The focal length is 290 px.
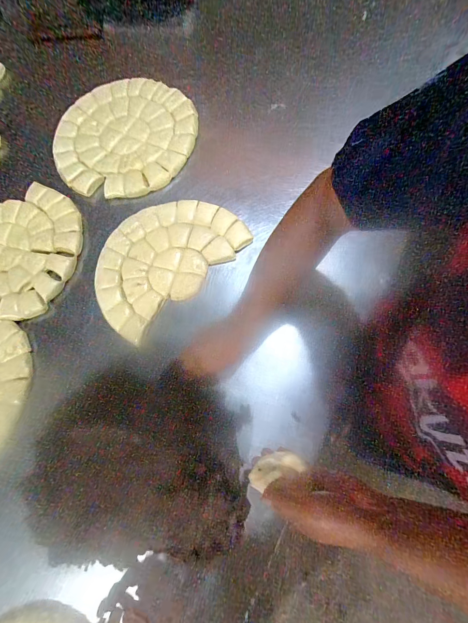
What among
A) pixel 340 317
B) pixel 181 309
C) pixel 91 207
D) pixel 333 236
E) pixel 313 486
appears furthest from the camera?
pixel 91 207

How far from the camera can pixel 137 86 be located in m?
0.721

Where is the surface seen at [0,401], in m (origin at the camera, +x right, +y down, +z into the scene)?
(-0.434, 0.168, 0.543)

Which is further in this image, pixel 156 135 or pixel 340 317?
pixel 156 135

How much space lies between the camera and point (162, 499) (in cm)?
46.6

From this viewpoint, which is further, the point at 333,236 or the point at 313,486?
the point at 333,236

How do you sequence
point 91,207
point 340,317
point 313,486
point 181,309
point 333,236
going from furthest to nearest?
point 91,207 > point 181,309 > point 340,317 > point 333,236 > point 313,486

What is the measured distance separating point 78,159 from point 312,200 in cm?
55.6

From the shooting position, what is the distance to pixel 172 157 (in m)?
0.655

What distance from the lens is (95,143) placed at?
0.670m

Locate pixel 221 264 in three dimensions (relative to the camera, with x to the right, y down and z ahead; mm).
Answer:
(-25, -96, 595)

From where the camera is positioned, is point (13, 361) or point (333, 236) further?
point (13, 361)

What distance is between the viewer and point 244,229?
0.600 metres

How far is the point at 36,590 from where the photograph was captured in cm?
48.7

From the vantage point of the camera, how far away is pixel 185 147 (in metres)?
0.659

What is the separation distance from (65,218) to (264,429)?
598mm

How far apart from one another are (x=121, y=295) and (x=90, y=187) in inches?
10.69

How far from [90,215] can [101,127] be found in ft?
0.741

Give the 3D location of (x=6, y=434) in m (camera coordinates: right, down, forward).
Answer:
(-0.408, 0.221, 0.522)

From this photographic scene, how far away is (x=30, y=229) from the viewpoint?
62.0cm

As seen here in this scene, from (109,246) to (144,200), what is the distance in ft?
0.442

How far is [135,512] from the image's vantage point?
44.8 centimetres

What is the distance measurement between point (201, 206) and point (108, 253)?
0.216 meters
